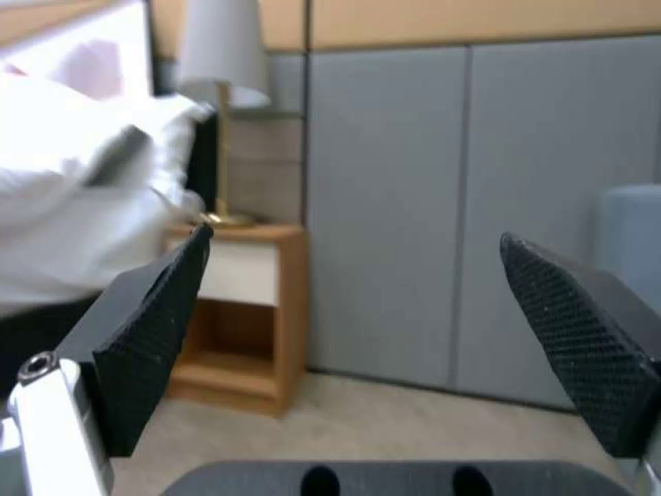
Seen from the camera, the spot at 633,278 lies at a depth of 87.5 centimetres.
Relative to the camera, the spot at 405,421 sits at a depth of 102.9 centimetres.
The estimated depth of the spot at 202,210 from the camera is 127.4 centimetres.
Along the camera's viewing axis, the spot at 381,73 is 116.4 centimetres out.
Between the spot at 242,102 and the spot at 253,241, the nearer to the camera turns out to be the spot at 253,241.
From where the picture was taken, the spot at 191,102 is about 125.1 centimetres away.
A string stretched from the spot at 381,73 to the spot at 191,102 would measure 70.3 centimetres.
The distance from the spot at 242,102 to the spot at 633,278 is 125.5 centimetres.
